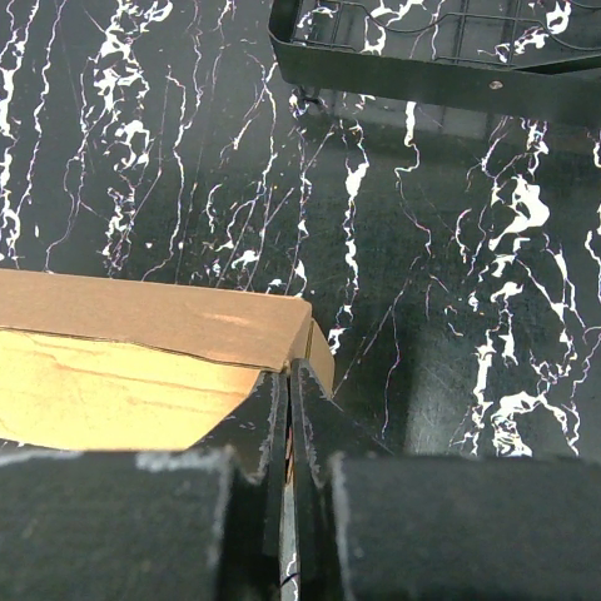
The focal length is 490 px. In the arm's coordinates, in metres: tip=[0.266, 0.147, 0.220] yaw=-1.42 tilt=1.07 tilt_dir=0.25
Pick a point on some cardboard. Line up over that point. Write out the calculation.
Cardboard: pixel (61, 362)
Spot straight below the gripper: (288, 369)
Gap right in the image ≈ -0.081 m
Gap up in the image ≈ 0.004 m
Image right, in the arm's axes = (cos(yaw), sin(yaw)) = (cos(-1.42), sin(-1.42)) = (0.150, -0.989)
Image up, in the arm's axes = (-sin(yaw), cos(yaw)) = (0.989, 0.150)
Move = gap right × image right + gap up × image up = -0.081 × (0.150, -0.989) + 0.004 × (0.989, 0.150) = (-0.008, 0.081) m
New position = tip + move = (0.266, 0.147) + (-0.008, 0.081) = (0.258, 0.228) m
Distance to move = √((-0.008)² + 0.081²) = 0.081 m
Lined up to begin with (within 0.02 m)? 0.081 ≥ 0.02, so no
